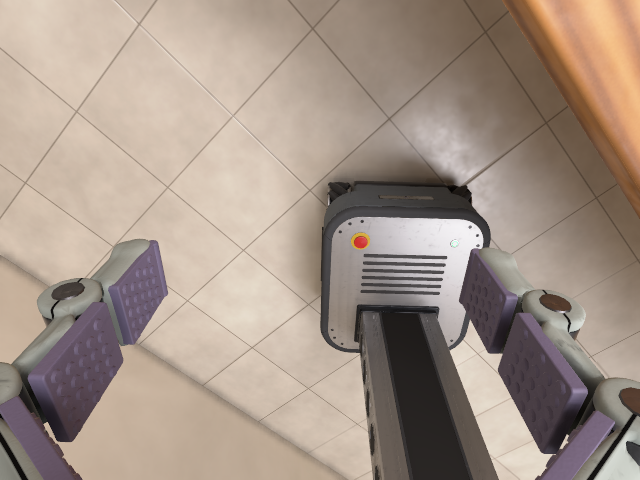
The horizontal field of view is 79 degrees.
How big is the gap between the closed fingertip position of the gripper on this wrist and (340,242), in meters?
0.83

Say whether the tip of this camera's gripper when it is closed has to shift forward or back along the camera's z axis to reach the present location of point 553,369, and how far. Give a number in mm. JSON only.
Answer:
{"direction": "back", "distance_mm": 52}

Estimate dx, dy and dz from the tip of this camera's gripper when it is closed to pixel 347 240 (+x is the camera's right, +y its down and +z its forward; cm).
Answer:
(7.0, -0.9, 82.1)

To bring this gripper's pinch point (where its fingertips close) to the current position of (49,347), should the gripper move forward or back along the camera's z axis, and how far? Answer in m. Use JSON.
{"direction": "back", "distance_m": 0.049}

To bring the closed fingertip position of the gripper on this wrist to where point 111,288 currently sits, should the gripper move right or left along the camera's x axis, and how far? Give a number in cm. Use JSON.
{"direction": "left", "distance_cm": 5.6}

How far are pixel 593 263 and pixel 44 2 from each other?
171.3 cm

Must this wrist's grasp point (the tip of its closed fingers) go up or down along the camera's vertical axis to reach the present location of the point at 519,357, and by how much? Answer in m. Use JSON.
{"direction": "down", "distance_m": 0.020}

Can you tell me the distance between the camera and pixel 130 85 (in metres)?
1.03

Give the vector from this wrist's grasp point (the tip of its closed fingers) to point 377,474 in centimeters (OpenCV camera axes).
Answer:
(10.6, 41.2, 56.5)

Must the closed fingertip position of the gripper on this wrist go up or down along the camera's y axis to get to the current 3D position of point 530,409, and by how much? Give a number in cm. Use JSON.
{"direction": "down", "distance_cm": 3.1}

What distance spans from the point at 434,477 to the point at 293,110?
0.89 metres

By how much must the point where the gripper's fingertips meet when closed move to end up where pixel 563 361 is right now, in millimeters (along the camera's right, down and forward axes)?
(57, 17, -51)

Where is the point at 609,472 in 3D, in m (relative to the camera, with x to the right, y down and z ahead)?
(0.052, 0.042, 0.070)

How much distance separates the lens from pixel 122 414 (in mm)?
1263

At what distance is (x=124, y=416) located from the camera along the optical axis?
4.145 feet

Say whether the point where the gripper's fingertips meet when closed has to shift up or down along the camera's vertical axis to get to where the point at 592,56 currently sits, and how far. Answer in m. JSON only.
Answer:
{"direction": "up", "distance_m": 0.158}

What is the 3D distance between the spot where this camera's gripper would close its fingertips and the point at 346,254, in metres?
0.84

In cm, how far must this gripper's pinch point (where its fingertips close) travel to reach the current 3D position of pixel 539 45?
32.4

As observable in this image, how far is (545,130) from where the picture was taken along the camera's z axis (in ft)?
3.51

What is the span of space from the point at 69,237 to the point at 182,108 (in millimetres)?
586
